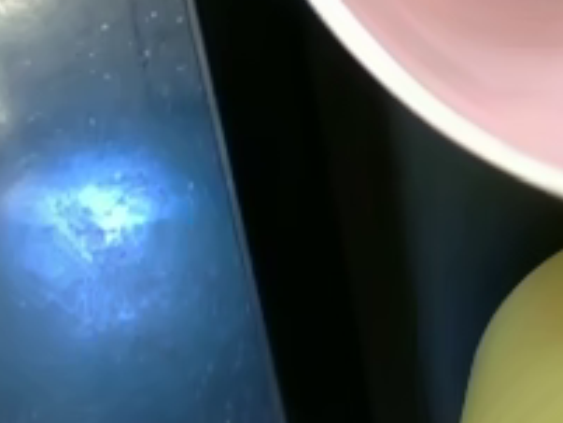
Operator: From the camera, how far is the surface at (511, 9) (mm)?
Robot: 130
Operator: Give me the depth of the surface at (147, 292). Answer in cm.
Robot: 16.1
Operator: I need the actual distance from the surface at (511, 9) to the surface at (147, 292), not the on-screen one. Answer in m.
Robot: 0.077
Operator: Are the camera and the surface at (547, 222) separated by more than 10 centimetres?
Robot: Yes
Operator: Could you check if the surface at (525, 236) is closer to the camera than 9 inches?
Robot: Yes
